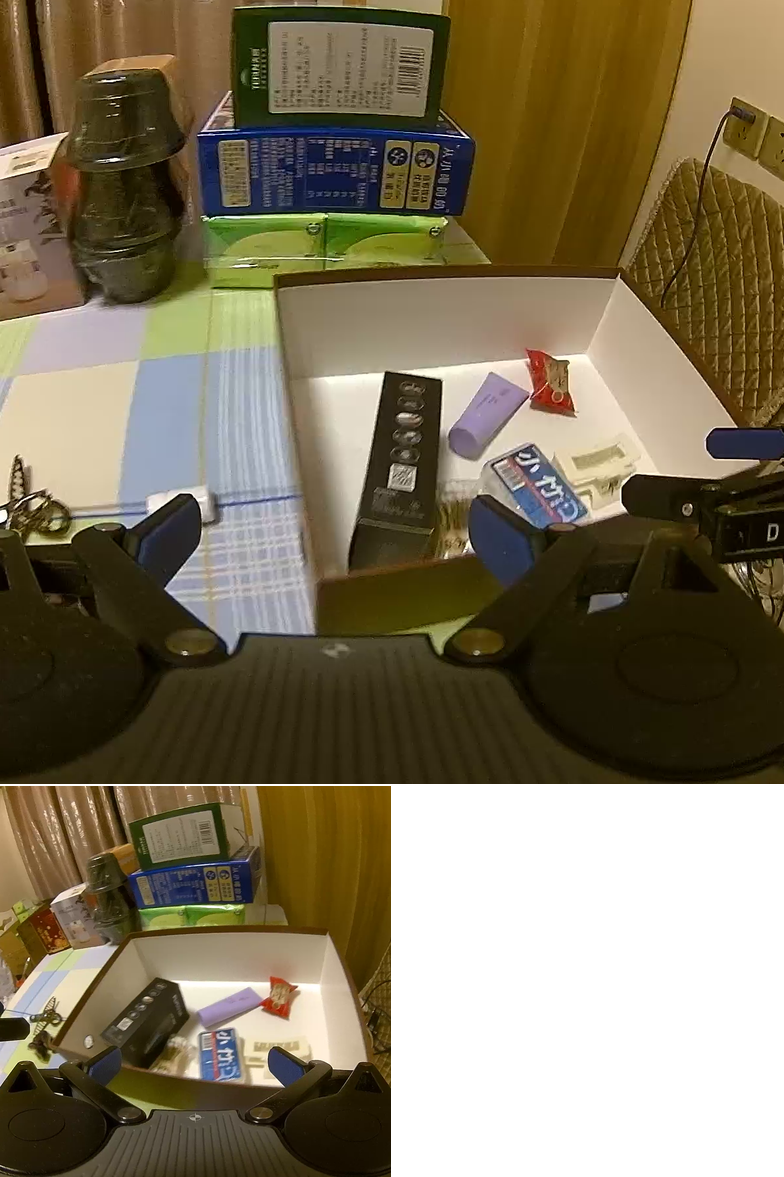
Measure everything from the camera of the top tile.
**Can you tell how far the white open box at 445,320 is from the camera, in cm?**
42.5

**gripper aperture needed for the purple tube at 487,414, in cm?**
3.5

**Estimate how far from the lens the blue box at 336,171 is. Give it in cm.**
45.7

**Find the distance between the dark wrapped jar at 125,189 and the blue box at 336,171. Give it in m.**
0.211

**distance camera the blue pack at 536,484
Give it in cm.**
34.3

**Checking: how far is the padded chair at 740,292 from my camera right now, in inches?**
22.3

